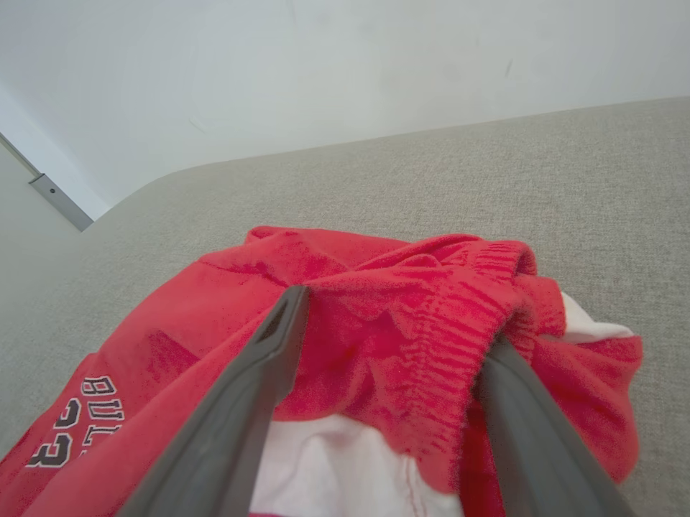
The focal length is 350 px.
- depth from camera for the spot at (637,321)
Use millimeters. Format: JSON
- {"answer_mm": 130}
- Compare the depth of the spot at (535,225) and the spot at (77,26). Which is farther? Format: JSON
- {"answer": "spot at (77,26)"}
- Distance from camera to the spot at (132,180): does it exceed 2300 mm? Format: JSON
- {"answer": false}
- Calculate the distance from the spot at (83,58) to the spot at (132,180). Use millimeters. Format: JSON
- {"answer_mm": 286}
